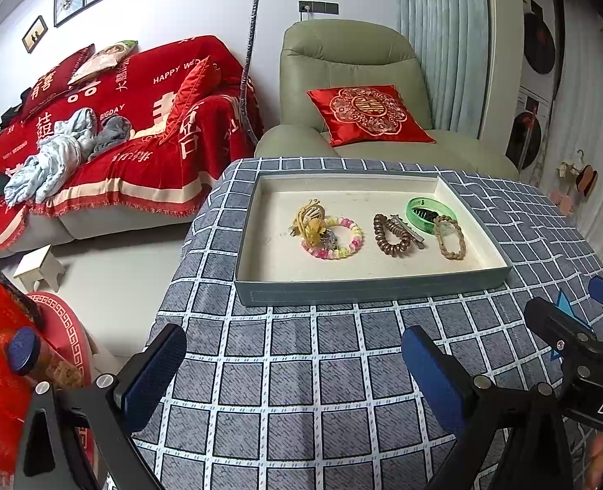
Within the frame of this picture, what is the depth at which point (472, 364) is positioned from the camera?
0.172m

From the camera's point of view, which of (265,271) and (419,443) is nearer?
(419,443)

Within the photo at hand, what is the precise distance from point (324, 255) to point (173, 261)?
3.224 ft

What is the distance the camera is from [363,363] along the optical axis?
18.5cm

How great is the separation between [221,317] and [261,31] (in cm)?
169.1

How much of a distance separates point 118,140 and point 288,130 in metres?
0.947

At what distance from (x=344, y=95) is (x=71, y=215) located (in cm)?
132.8

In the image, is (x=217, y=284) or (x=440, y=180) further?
(x=440, y=180)

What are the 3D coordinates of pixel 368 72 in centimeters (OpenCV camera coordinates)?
(33.2, -84.2, 103.0)

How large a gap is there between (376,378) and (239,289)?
0.134 metres

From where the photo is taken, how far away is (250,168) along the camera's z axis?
447 mm

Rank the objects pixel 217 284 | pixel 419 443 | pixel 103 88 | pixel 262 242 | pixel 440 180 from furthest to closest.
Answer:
pixel 103 88 > pixel 440 180 > pixel 262 242 > pixel 217 284 > pixel 419 443

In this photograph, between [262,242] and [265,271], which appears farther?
[262,242]

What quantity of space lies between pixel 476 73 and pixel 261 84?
1.226 m

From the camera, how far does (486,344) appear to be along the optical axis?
18.5 centimetres

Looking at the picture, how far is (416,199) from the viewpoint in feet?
1.117

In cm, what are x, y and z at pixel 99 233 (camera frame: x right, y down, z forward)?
(-96.7, -6.3, 96.3)

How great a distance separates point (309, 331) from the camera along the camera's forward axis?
0.210m

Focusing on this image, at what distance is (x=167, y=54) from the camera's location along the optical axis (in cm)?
101.5

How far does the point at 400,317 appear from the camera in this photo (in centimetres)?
21.7

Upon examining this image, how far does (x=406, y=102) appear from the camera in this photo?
107.3 cm

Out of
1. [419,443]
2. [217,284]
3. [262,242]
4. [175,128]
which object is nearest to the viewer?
[419,443]

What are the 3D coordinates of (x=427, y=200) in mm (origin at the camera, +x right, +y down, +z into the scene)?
(184, -66, 343)
